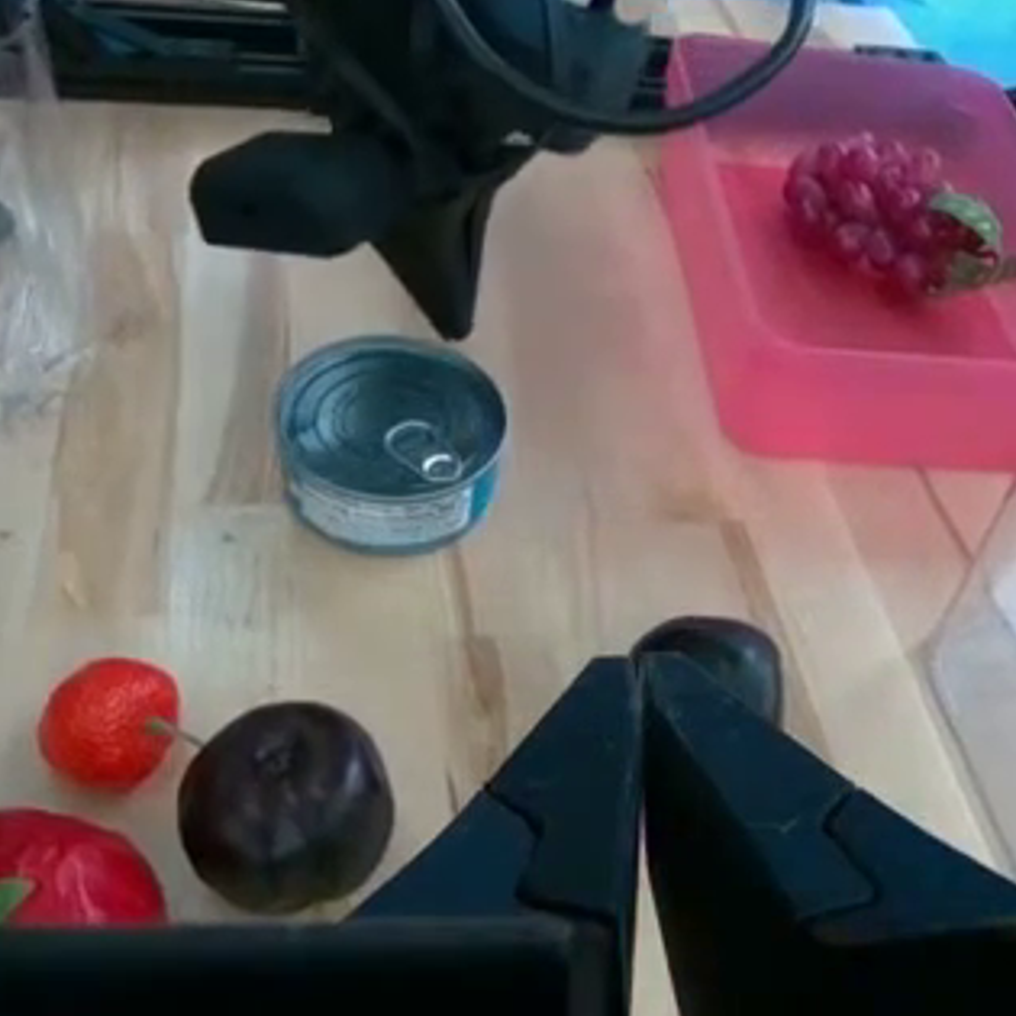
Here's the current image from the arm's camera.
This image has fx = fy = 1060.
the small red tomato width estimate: 0.036m
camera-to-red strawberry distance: 0.235m
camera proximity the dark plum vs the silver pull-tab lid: the dark plum
